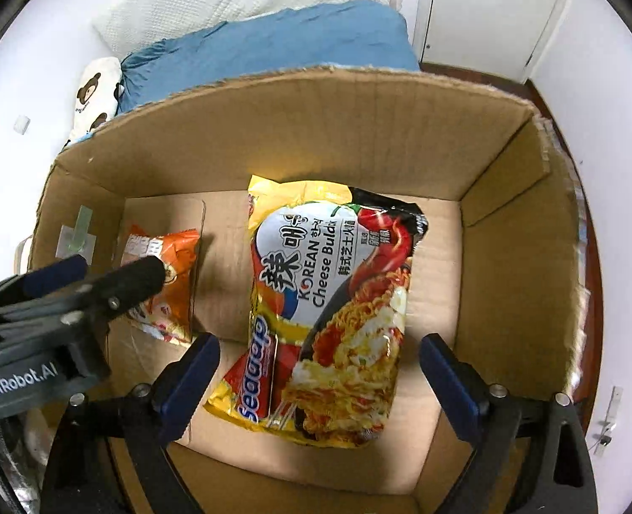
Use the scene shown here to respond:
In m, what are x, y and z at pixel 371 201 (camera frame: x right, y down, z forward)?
(0.029, -0.030, 0.134)

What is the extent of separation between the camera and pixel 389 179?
0.15 metres

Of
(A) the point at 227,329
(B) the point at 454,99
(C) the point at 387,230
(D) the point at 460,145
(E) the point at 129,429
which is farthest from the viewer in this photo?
(A) the point at 227,329

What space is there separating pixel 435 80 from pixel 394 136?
0.04 m

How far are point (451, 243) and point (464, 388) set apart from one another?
0.369 feet

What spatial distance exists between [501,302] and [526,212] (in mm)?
46

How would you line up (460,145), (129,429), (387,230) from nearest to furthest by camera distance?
(129,429) < (460,145) < (387,230)

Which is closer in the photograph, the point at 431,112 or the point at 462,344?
the point at 431,112

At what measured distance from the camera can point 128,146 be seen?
0.12 m

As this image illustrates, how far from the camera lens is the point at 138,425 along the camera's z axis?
0.05m

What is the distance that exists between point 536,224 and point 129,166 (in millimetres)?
236

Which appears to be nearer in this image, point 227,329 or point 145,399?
point 145,399

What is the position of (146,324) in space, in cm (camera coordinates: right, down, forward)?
(-11.7, 4.6, 14.8)

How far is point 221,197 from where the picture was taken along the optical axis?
0.597ft

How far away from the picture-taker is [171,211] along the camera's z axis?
0.609 ft

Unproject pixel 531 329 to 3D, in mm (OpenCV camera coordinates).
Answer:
(89, 30, 77)

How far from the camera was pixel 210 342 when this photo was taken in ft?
0.33

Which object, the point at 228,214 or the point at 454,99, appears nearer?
the point at 454,99

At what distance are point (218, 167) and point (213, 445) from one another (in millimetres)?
213

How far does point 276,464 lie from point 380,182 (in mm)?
218

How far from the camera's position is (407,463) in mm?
140

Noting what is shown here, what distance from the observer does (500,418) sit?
5.1cm

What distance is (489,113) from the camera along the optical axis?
0.08 m
